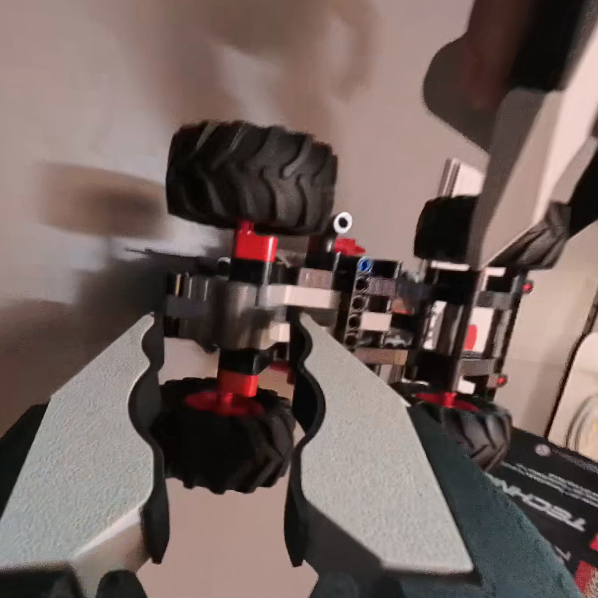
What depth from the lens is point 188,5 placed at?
0.21 meters

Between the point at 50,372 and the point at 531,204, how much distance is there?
0.667 feet

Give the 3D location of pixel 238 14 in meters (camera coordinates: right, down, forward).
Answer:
(-0.033, -0.135, 0.222)

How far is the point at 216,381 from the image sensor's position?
0.15 m

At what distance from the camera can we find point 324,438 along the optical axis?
0.271 ft

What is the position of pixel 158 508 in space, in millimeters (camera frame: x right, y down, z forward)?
(-25, 37, 66)

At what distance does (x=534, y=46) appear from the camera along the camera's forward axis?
13.4 centimetres

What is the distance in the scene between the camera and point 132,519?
6.0cm

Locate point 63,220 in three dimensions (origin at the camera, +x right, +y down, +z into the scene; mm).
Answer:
(-107, -34, 178)

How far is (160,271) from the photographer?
0.21 meters

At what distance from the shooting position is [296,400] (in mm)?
108

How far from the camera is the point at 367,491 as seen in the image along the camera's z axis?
7.2 centimetres

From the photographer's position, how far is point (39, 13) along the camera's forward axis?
0.17m
